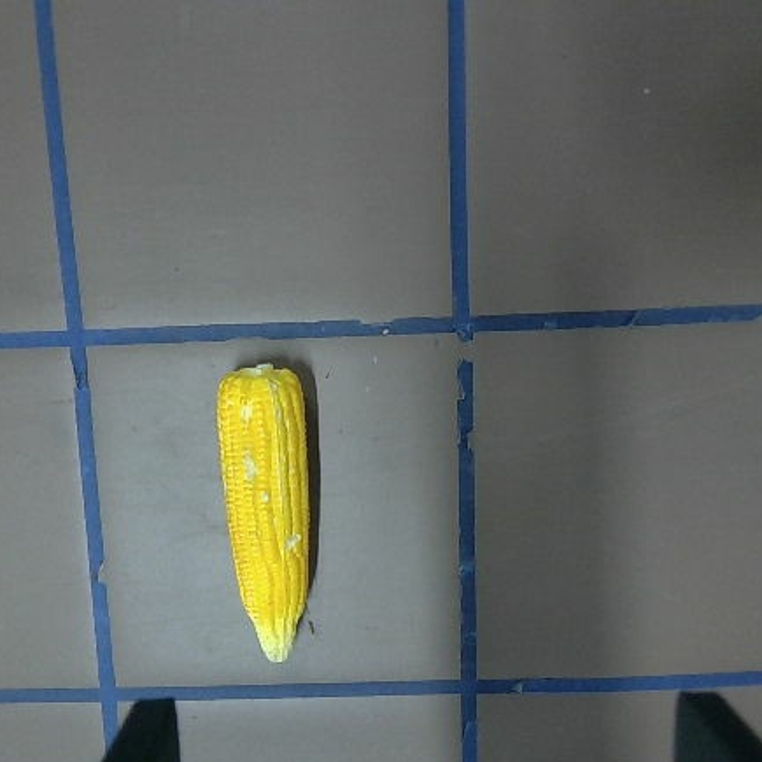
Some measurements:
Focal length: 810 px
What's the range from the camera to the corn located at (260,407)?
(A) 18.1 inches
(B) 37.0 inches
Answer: A
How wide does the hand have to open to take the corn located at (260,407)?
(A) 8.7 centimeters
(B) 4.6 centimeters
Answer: B
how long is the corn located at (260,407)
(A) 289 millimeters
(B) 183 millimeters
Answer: B
